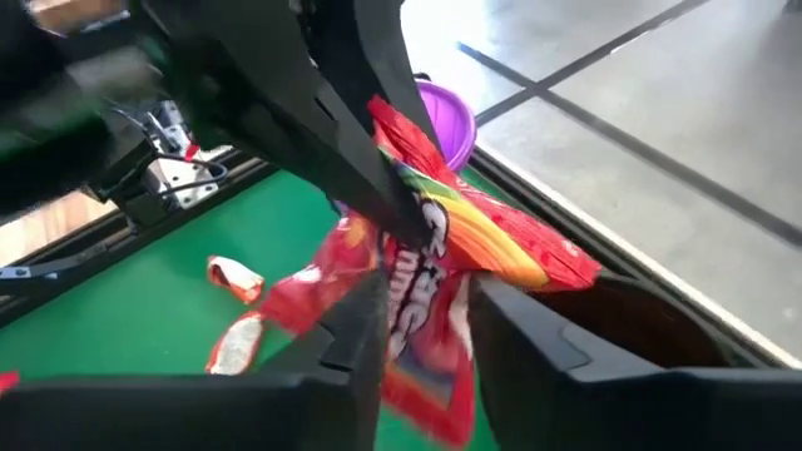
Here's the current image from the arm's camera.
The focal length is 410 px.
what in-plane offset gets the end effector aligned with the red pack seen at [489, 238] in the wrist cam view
Right by 0.5 in / up by 0.6 in
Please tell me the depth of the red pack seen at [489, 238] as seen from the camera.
~4.2 in
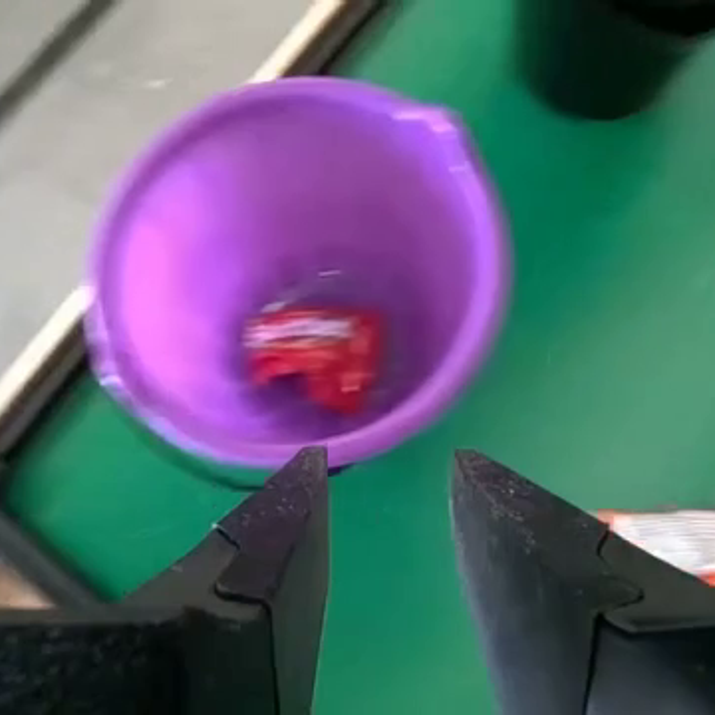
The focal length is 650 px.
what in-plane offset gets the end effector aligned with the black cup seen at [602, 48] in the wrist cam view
Right by 5.1 in / up by 3.8 in
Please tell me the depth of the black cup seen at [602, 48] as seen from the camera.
~13.2 in
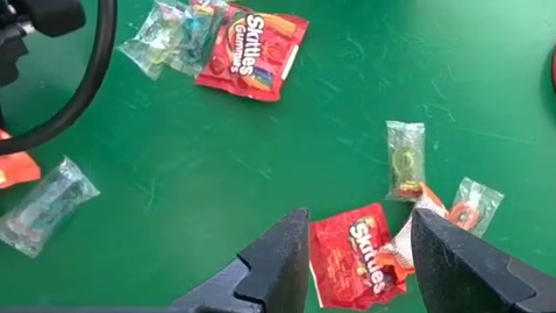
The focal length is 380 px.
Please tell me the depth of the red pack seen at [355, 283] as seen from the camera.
~12.1 in
